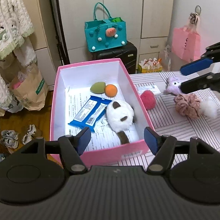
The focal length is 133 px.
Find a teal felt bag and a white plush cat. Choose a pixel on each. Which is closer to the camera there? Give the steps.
Teal felt bag: at (104, 35), depth ≈ 83.9 cm
White plush cat: at (118, 115), depth ≈ 31.2 cm
Depths: 31.2 < 83.9
Closer: white plush cat
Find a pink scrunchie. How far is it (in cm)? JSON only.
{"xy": [187, 105], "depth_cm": 37.4}
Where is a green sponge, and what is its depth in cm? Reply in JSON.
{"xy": [96, 87], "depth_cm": 42.9}
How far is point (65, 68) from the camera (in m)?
0.388
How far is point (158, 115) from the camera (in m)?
0.389
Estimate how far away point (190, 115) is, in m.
0.364
